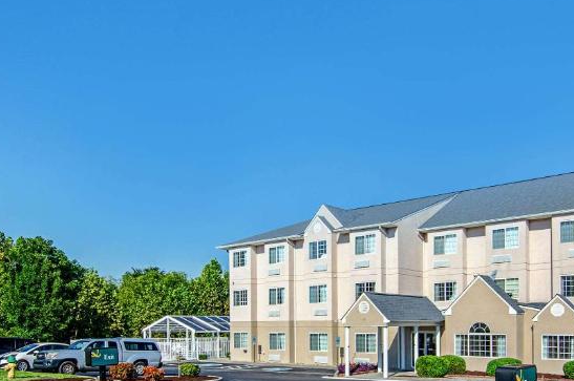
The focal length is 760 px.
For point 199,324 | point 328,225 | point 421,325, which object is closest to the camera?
point 421,325

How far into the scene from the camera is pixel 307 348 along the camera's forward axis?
51.0 m

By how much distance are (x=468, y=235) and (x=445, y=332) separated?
21.9 feet

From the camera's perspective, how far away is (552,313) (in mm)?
37051

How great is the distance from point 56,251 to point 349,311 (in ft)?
92.4

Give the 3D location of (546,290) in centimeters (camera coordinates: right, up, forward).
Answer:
(1395, -538, 4043)

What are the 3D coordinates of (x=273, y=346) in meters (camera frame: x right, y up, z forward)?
(-0.95, -11.06, 53.69)

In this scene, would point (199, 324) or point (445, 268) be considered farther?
point (199, 324)

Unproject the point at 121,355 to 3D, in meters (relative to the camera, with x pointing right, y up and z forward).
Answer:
(-7.09, -7.07, 32.78)

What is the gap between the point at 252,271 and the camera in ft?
182

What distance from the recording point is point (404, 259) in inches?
1807

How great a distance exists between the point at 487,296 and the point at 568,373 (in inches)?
285

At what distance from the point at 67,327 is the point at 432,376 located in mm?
31966

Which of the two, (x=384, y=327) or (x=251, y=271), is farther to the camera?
(x=251, y=271)

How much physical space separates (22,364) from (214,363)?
19352mm

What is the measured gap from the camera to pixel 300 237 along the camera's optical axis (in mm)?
52406

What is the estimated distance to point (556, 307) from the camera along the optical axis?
1454 inches

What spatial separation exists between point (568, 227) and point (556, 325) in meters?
5.72

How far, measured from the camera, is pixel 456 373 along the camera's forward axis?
3636 centimetres

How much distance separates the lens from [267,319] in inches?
2130

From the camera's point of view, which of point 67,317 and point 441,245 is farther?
point 67,317

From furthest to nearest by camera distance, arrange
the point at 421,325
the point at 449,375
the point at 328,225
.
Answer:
the point at 328,225
the point at 421,325
the point at 449,375

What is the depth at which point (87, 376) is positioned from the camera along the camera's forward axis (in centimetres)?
3125
